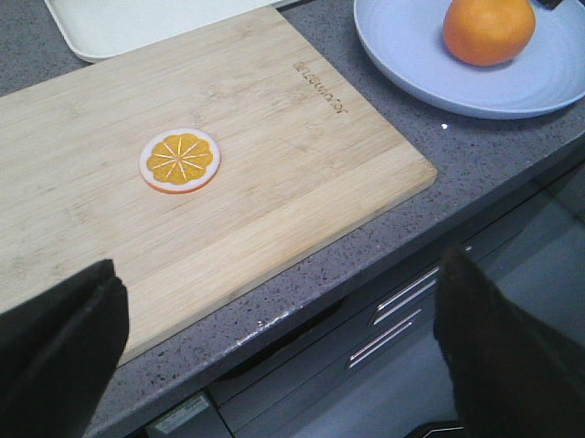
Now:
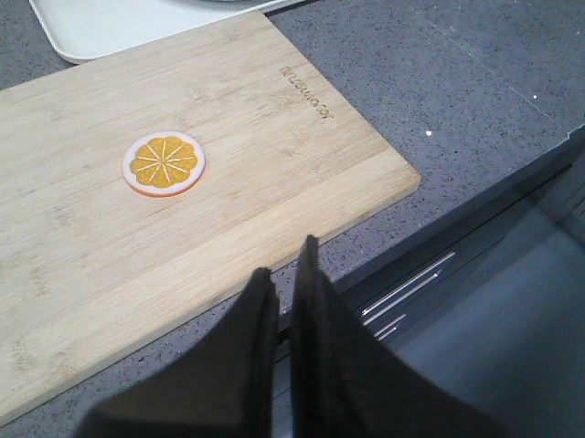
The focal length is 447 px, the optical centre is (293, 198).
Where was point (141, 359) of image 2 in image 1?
[161, 354]
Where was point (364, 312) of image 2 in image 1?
[379, 307]
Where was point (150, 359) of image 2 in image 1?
[169, 354]
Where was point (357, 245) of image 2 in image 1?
[374, 239]
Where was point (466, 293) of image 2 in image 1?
hidden
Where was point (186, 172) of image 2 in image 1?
[202, 168]
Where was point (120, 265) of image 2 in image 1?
[138, 262]
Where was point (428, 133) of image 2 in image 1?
[444, 126]
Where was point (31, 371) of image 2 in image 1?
hidden
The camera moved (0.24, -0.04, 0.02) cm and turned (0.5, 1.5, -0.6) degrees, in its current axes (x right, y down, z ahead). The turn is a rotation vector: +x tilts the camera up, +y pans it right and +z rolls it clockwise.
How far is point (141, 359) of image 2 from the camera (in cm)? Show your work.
In image 1: (161, 354)
Lens distortion: small
Corrected for the turn = (161, 354) rotated by (-0.5, -1.5, 0.6) degrees = (146, 358)
Parallax in x = 146 − 141 = 5 px, too small to triangulate
Estimated depth ≈ 26.5 cm
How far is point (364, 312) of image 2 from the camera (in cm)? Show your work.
In image 1: (379, 307)
Lens distortion: small
Corrected for the turn = (379, 307) rotated by (-0.5, -1.5, 0.6) degrees = (366, 311)
Parallax in x = 366 − 364 = 2 px, too small to triangulate
Estimated depth ≈ 48.3 cm
